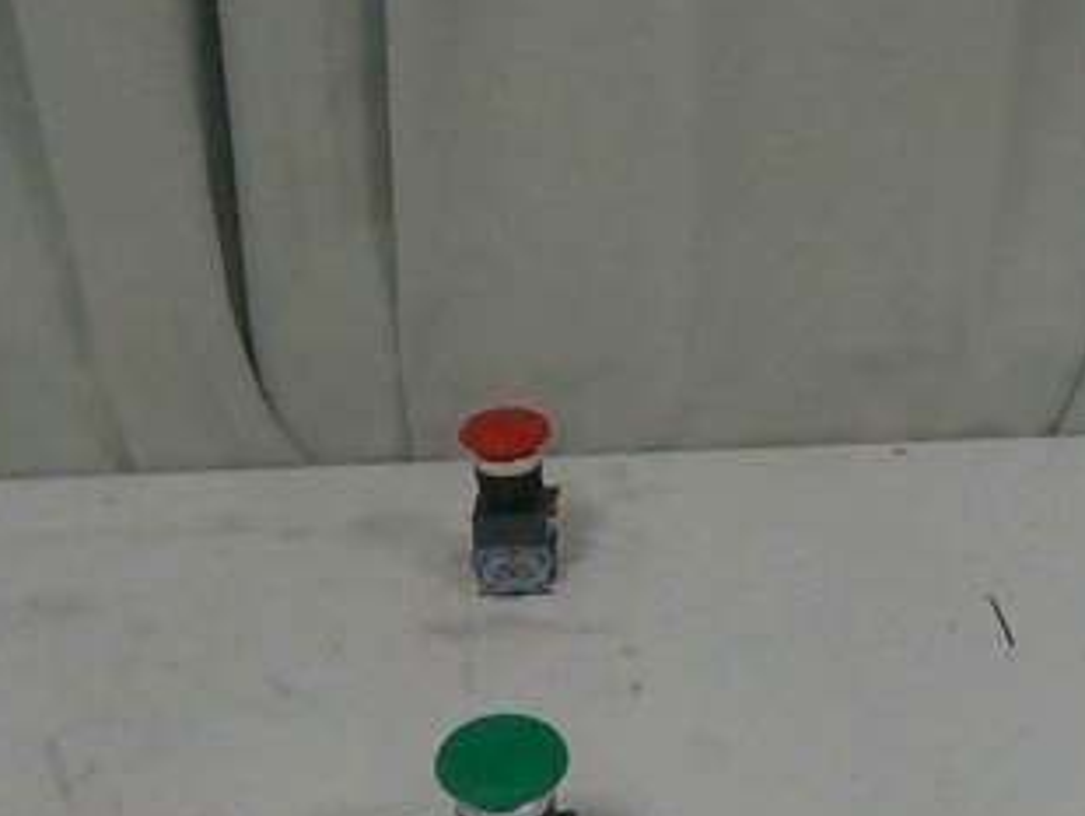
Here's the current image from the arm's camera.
- If the items were numbered upward starting from the bottom of the picture, which of the green button at pixel (498,765) or the round cap at pixel (512,432) gets the larger number?
1) the green button
2) the round cap
- 2) the round cap
- Moving the round cap at pixel (512,432) and the green button at pixel (498,765) only sideways so that one eclipses the other as seen from the camera, which gets eclipsed, the round cap at pixel (512,432) or the green button at pixel (498,765)?
1) the green button
2) the round cap
- 2) the round cap
- Would the camera flash's light be weaker by the time it reached the round cap at pixel (512,432) than at the green button at pixel (498,765)?
1) no
2) yes
- 2) yes
- If you pan a magnifier upward starting at the photo's bottom edge, which of the round cap at pixel (512,432) or the green button at pixel (498,765) does it pass over first?
1) the round cap
2) the green button
- 2) the green button
